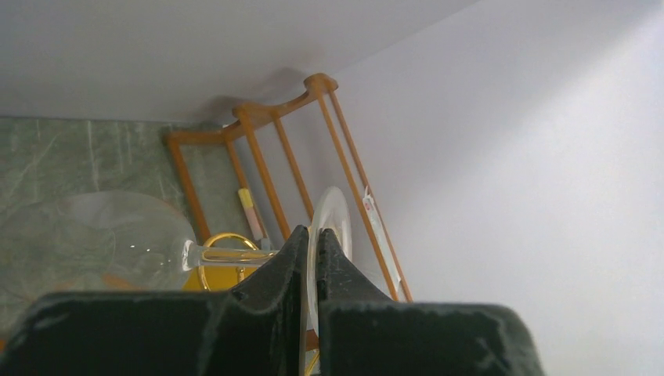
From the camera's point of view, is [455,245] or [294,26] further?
[455,245]

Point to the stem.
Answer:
[228,254]

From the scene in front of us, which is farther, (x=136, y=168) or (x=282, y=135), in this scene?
(x=282, y=135)

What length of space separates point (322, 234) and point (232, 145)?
2.261 feet

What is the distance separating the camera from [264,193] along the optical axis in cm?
78.0

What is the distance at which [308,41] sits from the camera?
1.792 ft

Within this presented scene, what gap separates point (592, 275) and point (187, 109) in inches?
33.59

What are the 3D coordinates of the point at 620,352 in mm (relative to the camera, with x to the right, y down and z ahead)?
(586, 329, 678)

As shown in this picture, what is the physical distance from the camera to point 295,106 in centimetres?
68.2

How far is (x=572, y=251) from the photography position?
26.41 inches

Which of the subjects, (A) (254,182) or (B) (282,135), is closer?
(B) (282,135)

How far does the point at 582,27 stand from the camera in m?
0.602

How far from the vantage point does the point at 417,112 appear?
0.713m

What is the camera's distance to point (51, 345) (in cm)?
3.1

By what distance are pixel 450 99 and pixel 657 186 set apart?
402 mm

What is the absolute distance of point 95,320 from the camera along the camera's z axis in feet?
0.107

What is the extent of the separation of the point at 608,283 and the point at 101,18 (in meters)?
0.912

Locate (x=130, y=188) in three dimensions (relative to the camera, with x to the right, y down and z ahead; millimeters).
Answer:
(-314, -3, 525)
